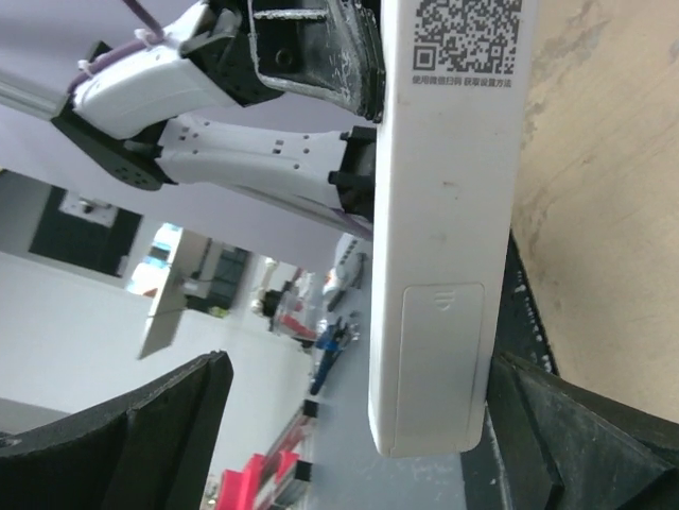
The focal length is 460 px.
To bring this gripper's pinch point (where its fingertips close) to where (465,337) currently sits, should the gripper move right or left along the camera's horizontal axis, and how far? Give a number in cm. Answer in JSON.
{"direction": "right", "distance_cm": 2.9}

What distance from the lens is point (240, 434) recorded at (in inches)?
112.29

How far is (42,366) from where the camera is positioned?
9.267ft

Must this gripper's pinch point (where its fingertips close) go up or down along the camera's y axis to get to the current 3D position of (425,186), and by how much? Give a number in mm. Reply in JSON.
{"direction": "up", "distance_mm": 45}

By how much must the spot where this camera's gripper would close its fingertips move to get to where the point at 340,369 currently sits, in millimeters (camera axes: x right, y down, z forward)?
(-4, 160, 611)

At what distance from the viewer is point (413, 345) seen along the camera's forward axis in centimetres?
12.6

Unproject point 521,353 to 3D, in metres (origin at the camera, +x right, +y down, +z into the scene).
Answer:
(0.138, 0.074, 0.340)

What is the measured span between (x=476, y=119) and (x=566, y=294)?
25.3cm

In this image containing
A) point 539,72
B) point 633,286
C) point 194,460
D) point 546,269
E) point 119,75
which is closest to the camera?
point 194,460

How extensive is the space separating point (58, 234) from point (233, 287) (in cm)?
198.4

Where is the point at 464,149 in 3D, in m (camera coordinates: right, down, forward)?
(0.030, -0.026, 0.111)

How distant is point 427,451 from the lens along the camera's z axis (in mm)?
134

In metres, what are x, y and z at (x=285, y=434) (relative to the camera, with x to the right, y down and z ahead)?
(-0.098, 0.328, 0.845)

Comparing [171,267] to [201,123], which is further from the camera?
[171,267]

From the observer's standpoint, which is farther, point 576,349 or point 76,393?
point 76,393

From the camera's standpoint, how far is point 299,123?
0.76 meters

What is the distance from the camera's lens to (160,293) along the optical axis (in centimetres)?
122.5

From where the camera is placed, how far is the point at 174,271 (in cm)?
124.5

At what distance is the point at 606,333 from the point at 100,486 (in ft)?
0.93

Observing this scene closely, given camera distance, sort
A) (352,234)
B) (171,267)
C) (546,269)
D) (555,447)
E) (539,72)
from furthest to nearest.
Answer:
(171,267)
(352,234)
(539,72)
(546,269)
(555,447)

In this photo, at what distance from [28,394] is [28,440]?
10.706ft

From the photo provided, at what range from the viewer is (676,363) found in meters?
0.22

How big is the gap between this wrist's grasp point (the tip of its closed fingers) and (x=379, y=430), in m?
0.03

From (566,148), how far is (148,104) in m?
0.35

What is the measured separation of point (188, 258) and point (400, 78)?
1233 mm

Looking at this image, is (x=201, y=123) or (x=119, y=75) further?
(x=201, y=123)

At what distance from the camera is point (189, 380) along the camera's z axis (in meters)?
0.11
